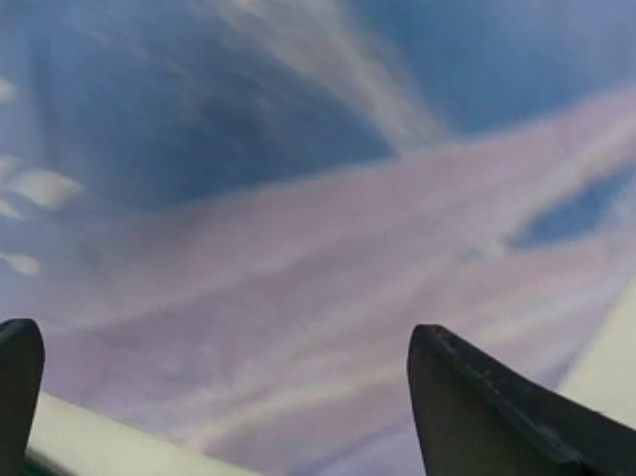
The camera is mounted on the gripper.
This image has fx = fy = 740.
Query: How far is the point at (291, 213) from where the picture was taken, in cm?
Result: 23.5
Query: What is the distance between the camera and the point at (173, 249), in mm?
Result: 228
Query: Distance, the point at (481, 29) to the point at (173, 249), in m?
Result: 0.117
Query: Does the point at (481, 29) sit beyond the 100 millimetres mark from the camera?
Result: Yes.
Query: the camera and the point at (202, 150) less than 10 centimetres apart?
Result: No.
